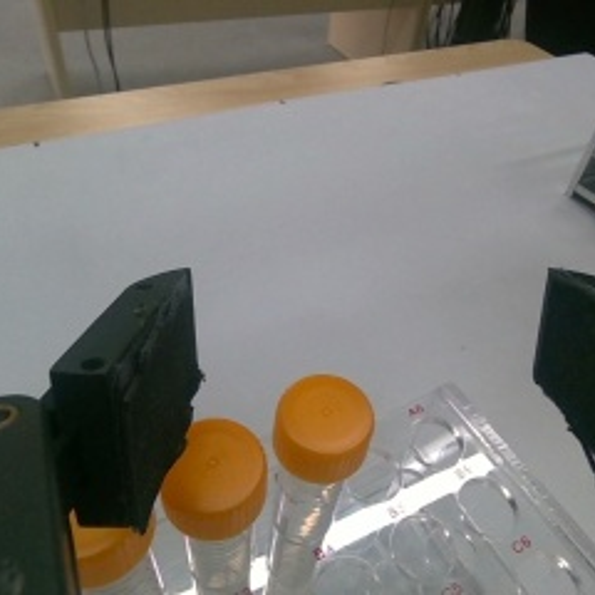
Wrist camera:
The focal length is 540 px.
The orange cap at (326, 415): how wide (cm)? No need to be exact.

2 centimetres

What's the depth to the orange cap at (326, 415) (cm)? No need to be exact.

11 centimetres

